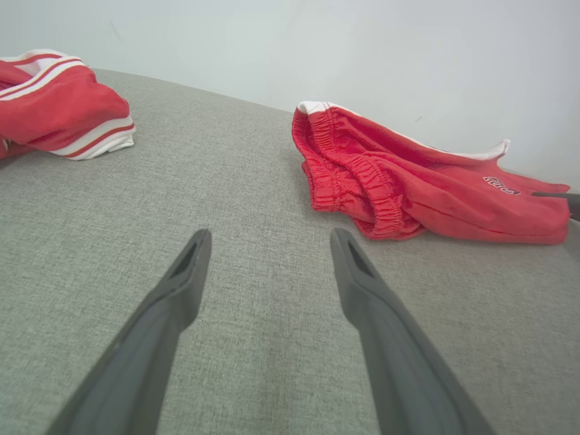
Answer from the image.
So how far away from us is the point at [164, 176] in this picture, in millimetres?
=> That's 223 millimetres.
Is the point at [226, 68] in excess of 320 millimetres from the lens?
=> yes
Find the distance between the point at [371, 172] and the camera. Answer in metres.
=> That's 0.217 metres.
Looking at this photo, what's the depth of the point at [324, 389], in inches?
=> Looks like 5.7 inches.
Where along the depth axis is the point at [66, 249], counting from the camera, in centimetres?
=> About 16.1 centimetres from the camera.
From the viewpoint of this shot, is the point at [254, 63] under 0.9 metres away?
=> yes
